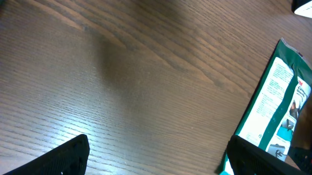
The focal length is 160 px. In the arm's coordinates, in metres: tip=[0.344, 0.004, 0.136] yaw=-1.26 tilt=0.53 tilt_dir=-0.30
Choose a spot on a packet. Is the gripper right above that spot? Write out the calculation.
Packet: at (278, 107)
Spot straight below the gripper: (125, 107)
Offset right in the image ~ 0.301 m
Offset up in the image ~ -0.011 m
Image right, in the arm's axes = (cos(yaw), sin(yaw)) = (cos(-1.26), sin(-1.26)) = (0.306, -0.952)
Image up, in the arm's axes = (-sin(yaw), cos(yaw)) = (0.952, 0.306)
Move = offset right * image right + offset up * image up = 0.301 * (0.306, -0.952) + (-0.011) * (0.952, 0.306) = (0.082, -0.290) m
Target = tip + move = (0.344, 0.004) + (0.082, -0.290) = (0.426, -0.286) m
Length of the move = sqrt(0.082**2 + (-0.290)**2) = 0.301 m
Lined up (within 0.02 m)? 0.301 >= 0.02, so no
